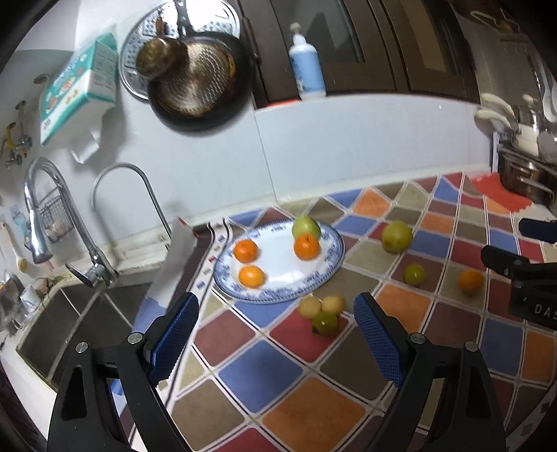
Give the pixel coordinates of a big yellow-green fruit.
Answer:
[397, 236]

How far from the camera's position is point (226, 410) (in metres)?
0.154

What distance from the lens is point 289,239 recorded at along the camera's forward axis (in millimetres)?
399

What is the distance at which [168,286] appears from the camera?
1.162ft

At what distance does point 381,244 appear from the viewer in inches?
12.67

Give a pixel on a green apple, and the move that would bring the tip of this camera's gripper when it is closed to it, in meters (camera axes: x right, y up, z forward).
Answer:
(305, 226), offset (0.049, 0.051, 0.221)

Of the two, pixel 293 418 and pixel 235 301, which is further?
pixel 235 301

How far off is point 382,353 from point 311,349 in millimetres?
151

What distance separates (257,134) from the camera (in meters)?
0.399

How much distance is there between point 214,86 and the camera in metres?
0.308

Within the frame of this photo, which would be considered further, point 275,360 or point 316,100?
point 316,100

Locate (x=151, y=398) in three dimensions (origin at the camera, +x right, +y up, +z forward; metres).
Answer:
(-0.035, -0.046, 0.039)

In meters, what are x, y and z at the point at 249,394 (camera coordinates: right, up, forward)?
(-0.026, -0.157, 0.168)

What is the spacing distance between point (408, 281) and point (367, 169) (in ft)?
0.982

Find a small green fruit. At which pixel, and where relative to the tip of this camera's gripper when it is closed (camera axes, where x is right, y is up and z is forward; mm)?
(414, 274), offset (173, -13, 93)

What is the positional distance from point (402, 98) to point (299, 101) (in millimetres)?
241

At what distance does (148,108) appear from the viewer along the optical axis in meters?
0.347

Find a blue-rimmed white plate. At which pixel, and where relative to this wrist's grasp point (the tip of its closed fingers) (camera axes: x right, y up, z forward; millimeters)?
(327, 264), offset (74, -6, 168)

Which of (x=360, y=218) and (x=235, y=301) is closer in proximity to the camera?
(x=235, y=301)

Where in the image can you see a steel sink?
(70, 313)

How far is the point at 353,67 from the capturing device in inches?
14.73

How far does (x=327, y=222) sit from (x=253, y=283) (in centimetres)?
21.0
